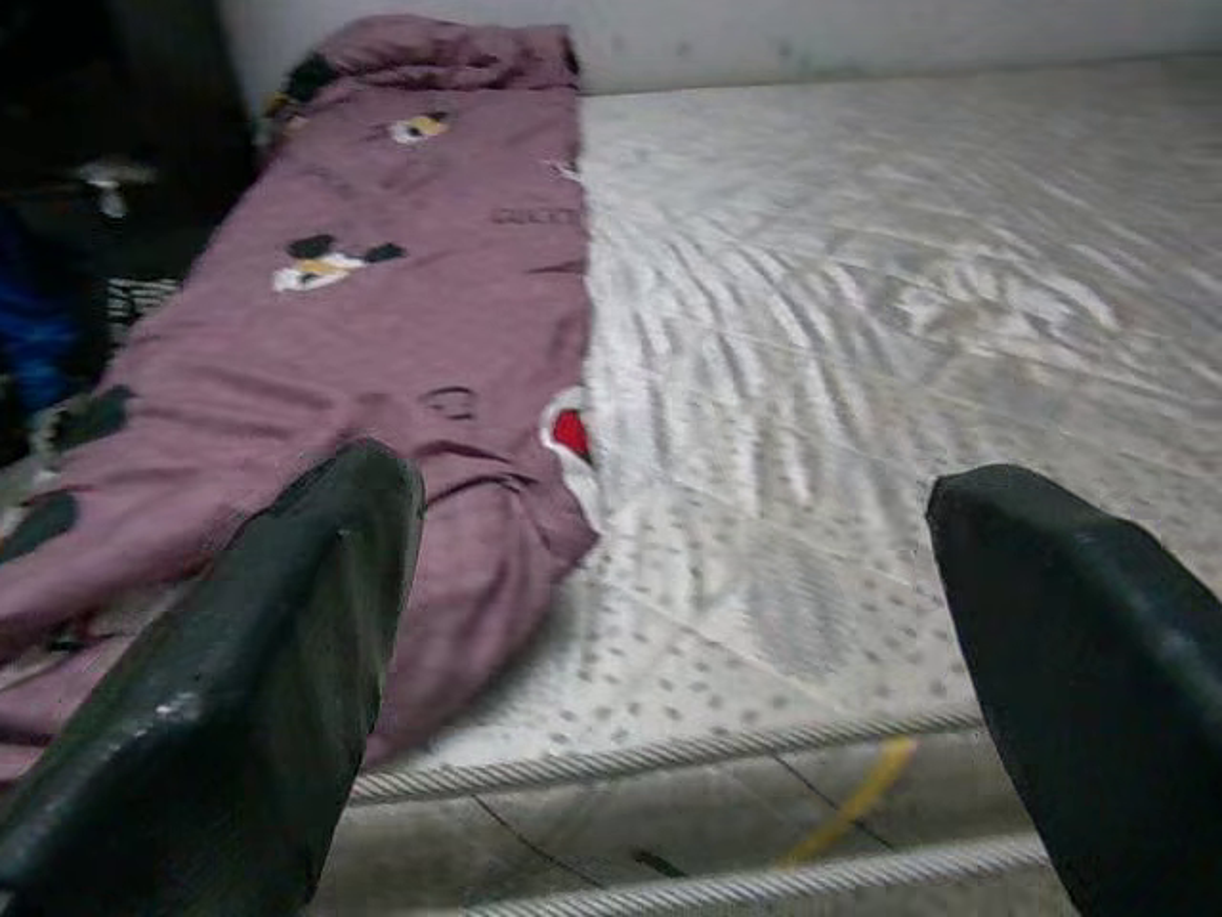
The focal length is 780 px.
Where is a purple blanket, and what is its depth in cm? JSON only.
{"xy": [388, 291], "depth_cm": 76.2}
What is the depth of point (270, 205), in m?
0.96
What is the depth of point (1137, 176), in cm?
98.6
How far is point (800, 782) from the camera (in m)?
0.37
